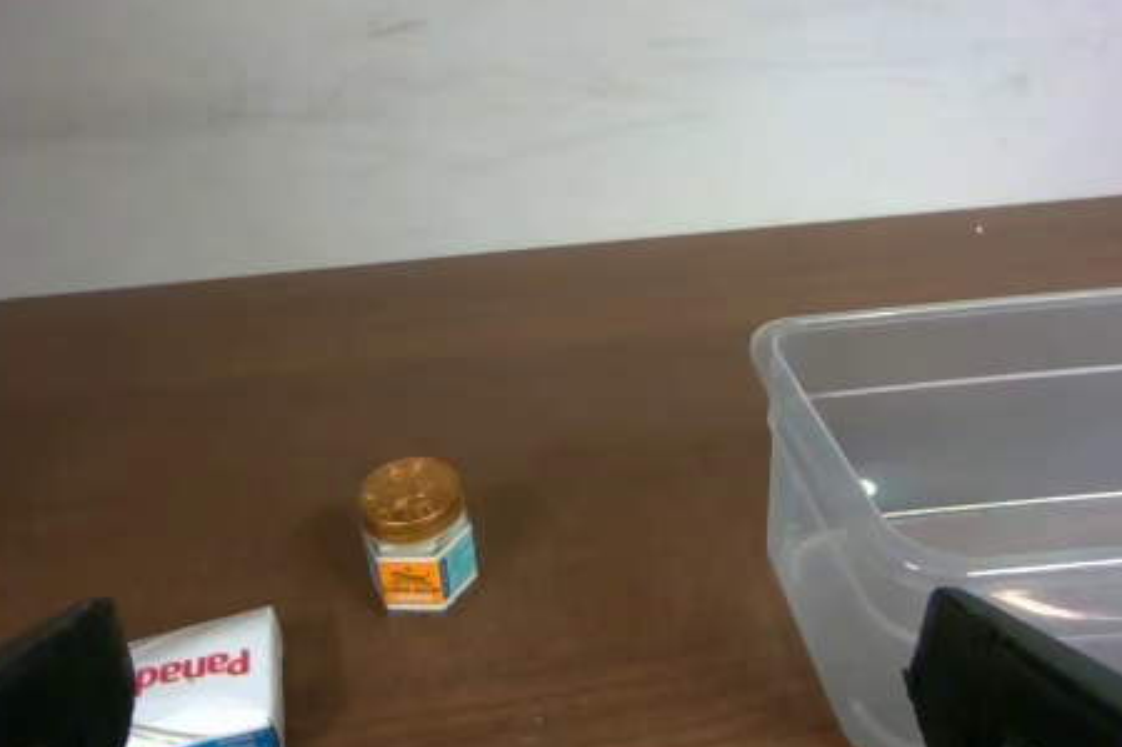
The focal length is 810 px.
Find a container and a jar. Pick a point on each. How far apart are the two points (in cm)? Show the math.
Container: at (1053, 450), depth ≈ 32.7 cm
Jar: at (413, 500), depth ≈ 29.7 cm
Offset in the image plane ≈ 25.5 cm
Depth offset = 32.7 − 29.7 = 3.0 cm
Distance = √(offset in the image plane² + depth offset²) = √(25.5² + 3.0²) = 25.7 cm
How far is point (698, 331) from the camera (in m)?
0.497
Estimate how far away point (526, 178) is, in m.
0.600
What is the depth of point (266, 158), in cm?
57.9
